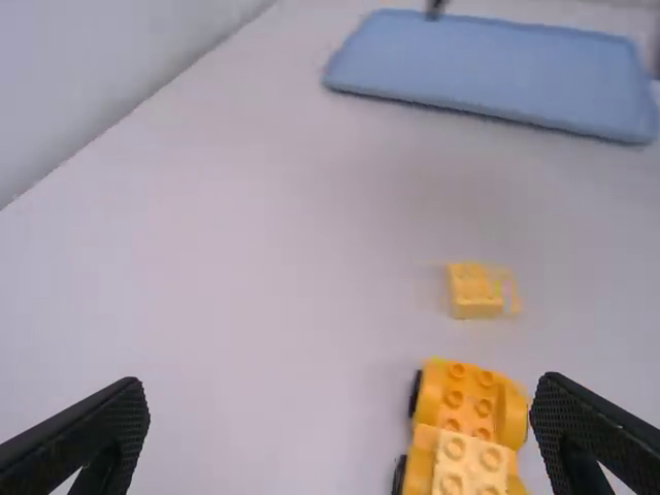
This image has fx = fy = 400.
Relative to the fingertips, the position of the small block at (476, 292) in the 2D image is higher.
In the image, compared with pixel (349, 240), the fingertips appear lower.
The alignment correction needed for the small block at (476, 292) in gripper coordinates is 9.2 centimetres right and 7.1 centimetres down.
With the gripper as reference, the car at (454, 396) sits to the right.
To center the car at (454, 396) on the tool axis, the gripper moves 6.2 centimetres right and 9.5 centimetres down.
